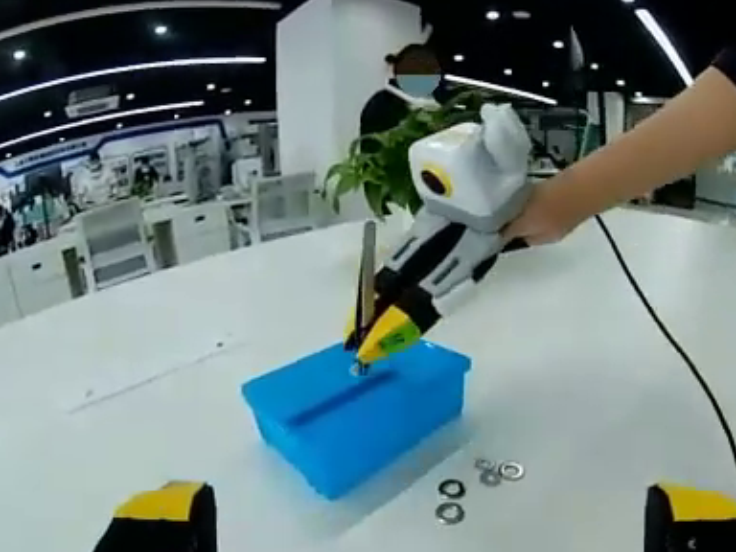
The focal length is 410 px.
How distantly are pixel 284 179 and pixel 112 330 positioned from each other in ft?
7.696

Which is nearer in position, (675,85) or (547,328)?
(547,328)

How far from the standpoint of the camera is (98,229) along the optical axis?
82.30 inches

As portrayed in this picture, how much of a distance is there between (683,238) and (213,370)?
4.228 feet

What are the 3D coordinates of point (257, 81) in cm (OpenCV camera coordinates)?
(-168.1, -283.2, 529.6)

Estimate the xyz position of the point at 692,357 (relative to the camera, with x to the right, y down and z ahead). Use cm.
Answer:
(38.6, 9.2, 36.3)

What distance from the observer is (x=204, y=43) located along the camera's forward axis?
160.46 inches

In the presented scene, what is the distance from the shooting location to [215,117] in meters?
5.484

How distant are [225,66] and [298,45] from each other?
6.551 ft

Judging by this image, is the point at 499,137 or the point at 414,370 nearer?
the point at 499,137

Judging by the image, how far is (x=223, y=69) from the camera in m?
4.877

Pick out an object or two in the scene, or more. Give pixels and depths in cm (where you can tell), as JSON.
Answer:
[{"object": "leafy plant", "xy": [384, 163], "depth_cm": 73.0}, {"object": "black cable", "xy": [666, 332]}]

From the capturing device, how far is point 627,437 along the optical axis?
269 mm

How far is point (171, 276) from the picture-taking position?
3.009 feet

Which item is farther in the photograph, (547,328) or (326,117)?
(326,117)

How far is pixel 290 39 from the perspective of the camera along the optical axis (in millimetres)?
3491

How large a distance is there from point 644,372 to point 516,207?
25.9cm

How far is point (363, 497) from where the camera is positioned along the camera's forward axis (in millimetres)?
259
